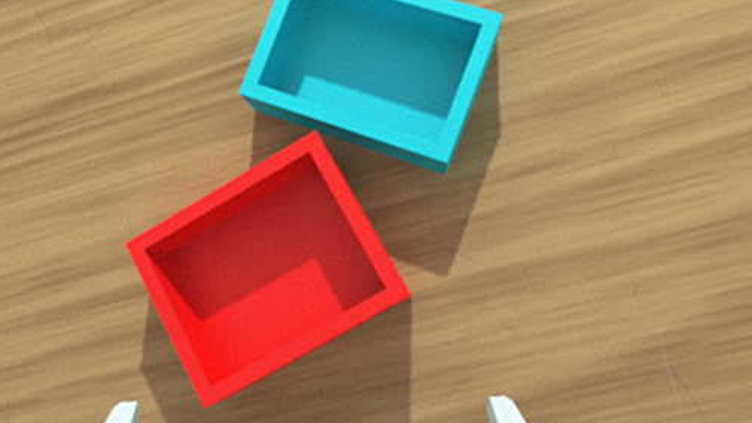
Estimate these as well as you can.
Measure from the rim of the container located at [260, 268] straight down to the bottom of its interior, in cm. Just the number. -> 2.5
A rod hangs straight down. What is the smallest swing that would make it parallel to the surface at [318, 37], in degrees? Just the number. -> 90
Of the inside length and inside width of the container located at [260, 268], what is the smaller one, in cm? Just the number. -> 6.6
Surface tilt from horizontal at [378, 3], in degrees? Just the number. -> 90
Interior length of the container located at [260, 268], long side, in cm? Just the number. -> 8.4
